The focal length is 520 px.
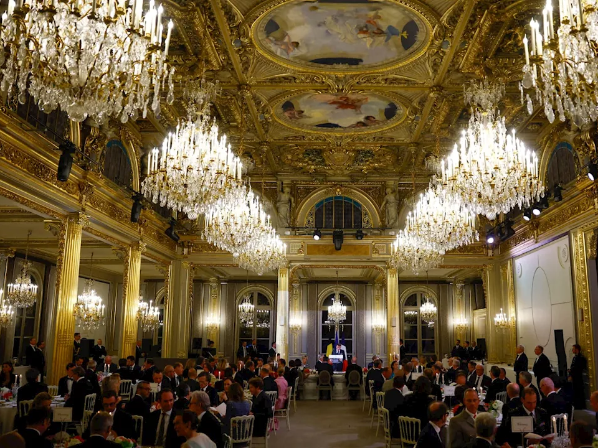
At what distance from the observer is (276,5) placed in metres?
8.58

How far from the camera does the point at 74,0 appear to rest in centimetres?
453

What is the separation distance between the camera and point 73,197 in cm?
1083

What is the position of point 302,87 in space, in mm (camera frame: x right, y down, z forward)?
(82, -3010, 11501)

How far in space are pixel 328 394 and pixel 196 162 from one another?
10.4 m

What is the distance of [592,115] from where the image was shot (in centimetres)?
482

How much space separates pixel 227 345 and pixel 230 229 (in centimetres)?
1399

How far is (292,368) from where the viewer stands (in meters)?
13.9

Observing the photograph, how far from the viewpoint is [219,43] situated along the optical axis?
9.67m

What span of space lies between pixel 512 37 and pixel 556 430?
6.79 meters

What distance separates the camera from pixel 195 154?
837 centimetres

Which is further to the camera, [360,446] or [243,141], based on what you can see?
[243,141]

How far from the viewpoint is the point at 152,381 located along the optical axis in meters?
10.8

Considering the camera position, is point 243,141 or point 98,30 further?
point 243,141

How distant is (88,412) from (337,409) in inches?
304

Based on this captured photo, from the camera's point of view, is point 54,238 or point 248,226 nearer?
point 248,226

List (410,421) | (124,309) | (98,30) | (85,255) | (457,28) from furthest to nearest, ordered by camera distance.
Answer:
(85,255) > (124,309) > (457,28) > (410,421) > (98,30)

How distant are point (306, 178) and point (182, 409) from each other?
1219cm

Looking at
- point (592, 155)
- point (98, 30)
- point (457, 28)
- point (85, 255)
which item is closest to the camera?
point (98, 30)

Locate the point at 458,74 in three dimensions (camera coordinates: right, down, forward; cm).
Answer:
(328, -306, 1054)

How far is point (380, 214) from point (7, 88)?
12.6 m

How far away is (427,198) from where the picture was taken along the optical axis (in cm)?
1150

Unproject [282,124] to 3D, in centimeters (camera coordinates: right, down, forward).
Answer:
(-43, -267, 1405)
